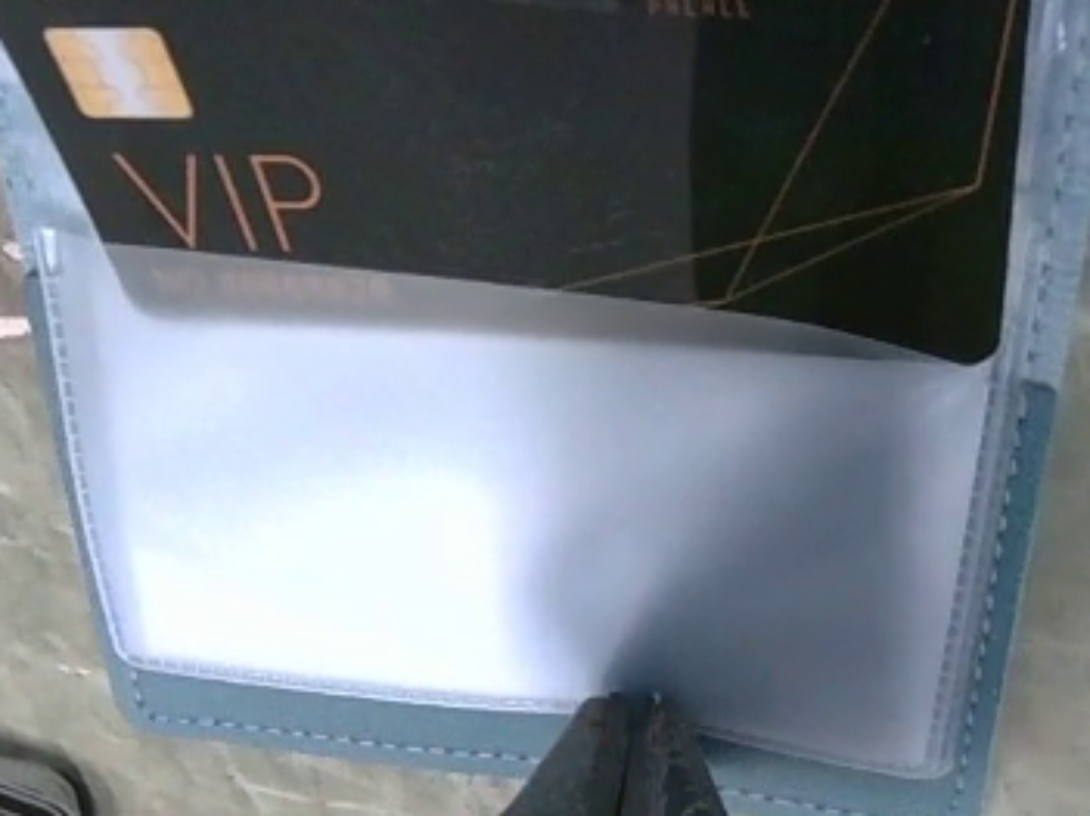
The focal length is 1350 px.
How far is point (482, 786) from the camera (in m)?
0.17
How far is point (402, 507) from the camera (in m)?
0.14
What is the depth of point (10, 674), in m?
0.18
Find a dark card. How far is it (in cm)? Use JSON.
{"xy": [529, 51], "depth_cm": 10.7}
